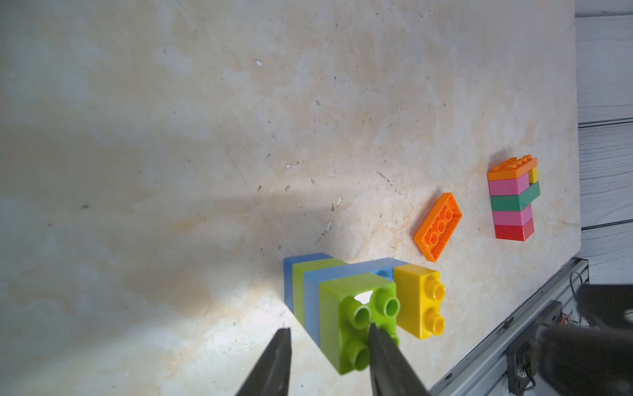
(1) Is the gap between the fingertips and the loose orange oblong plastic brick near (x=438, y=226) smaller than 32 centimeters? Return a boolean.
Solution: true
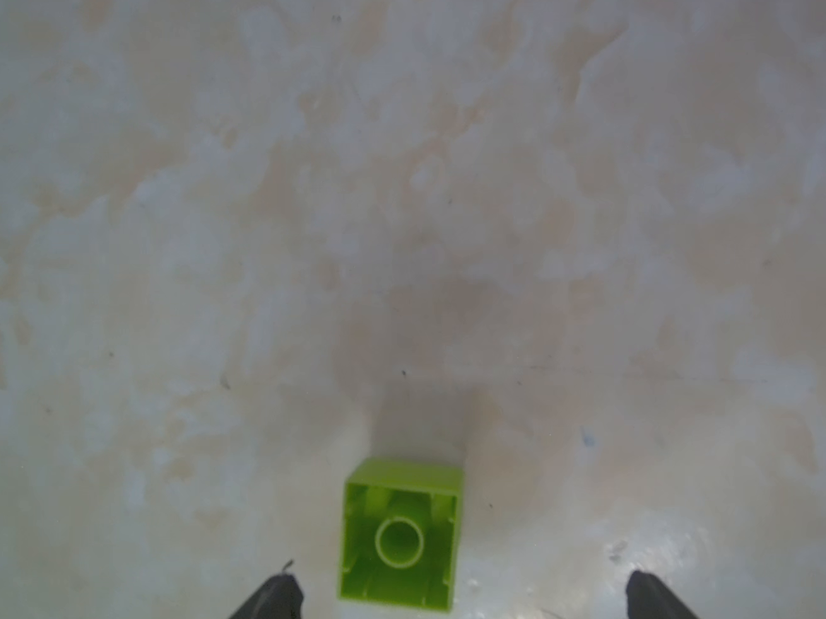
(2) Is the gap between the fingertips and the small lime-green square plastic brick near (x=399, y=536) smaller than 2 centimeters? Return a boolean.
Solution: false
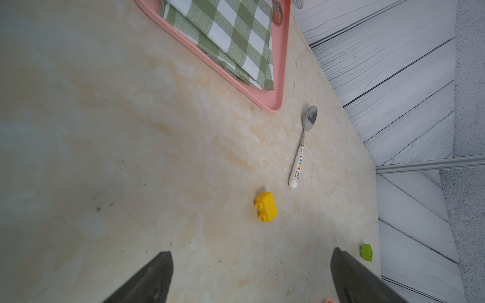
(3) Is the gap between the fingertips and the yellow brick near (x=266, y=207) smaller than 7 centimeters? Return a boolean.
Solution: false
